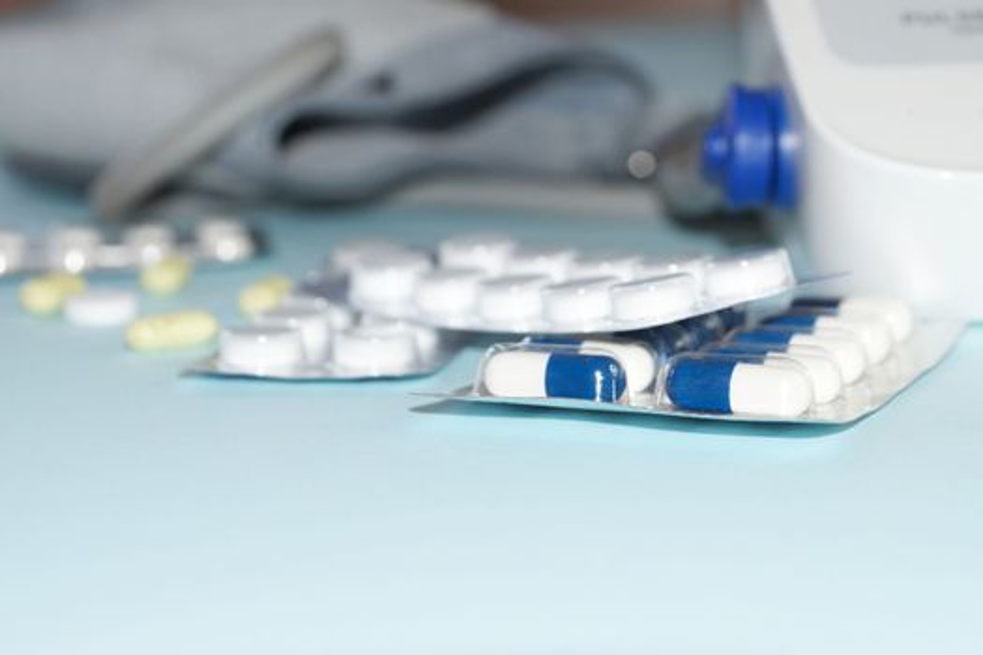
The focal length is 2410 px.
Physically, the blue and white capsule at (553, 375) is about 0.019 metres in length.
The blue and white capsule at (553, 375) has a width of 0.006 metres.
The overall length of the round white tablet at (748, 276) works out to 0.012 metres.
The pill blister pack foil at (680, 360) appears at a camera distance of 0.322 metres.
